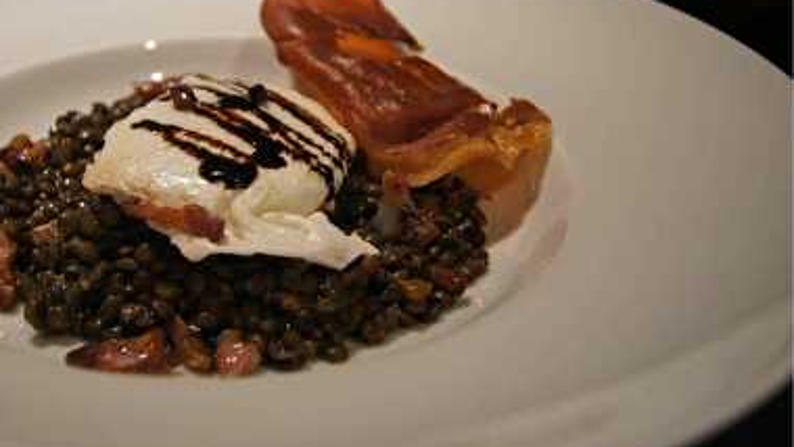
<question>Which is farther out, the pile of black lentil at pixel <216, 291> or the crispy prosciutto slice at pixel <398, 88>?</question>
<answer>The crispy prosciutto slice</answer>
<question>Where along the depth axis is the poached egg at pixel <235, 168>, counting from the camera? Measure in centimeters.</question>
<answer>35.7 cm</answer>
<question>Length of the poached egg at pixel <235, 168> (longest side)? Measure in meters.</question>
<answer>0.076 m</answer>
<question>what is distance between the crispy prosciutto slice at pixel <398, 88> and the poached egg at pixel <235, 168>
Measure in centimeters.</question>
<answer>6.2 cm</answer>
